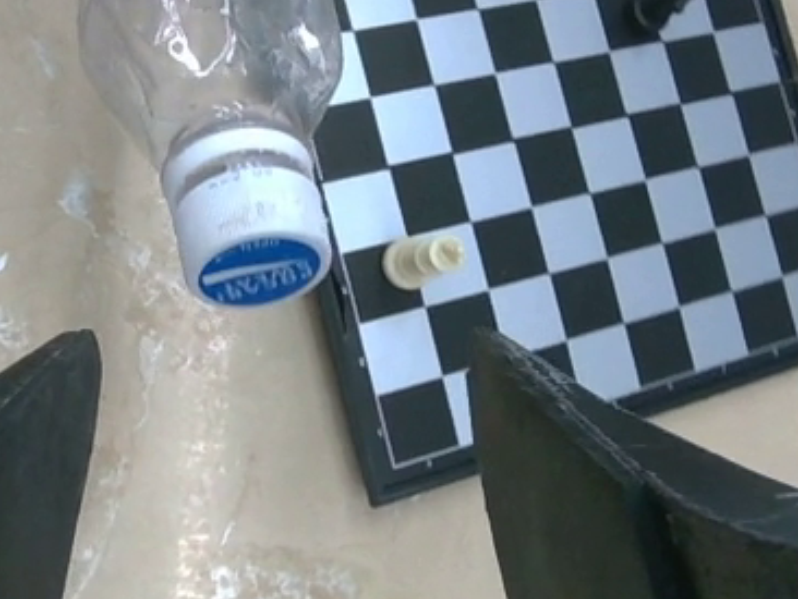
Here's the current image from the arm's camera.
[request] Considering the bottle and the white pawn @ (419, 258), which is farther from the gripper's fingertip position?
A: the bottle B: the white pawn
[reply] B
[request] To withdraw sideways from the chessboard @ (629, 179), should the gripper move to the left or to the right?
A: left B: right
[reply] A
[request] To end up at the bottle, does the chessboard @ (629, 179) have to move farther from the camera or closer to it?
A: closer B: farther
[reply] A
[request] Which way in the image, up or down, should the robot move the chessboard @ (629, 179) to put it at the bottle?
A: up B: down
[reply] A
